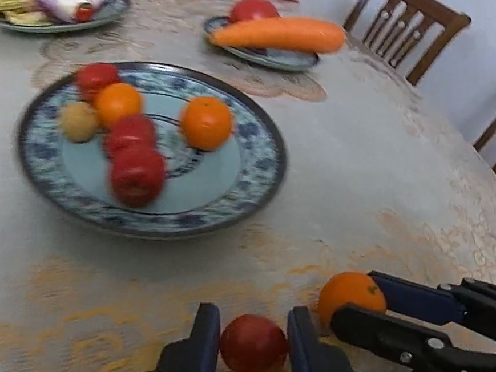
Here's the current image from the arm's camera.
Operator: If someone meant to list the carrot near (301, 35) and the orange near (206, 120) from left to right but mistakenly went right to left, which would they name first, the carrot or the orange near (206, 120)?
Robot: the carrot
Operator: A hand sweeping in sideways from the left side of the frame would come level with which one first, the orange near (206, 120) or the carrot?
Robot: the orange
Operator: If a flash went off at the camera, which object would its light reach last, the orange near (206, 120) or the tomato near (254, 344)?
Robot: the orange
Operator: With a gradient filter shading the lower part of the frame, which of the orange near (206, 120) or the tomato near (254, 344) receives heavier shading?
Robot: the tomato
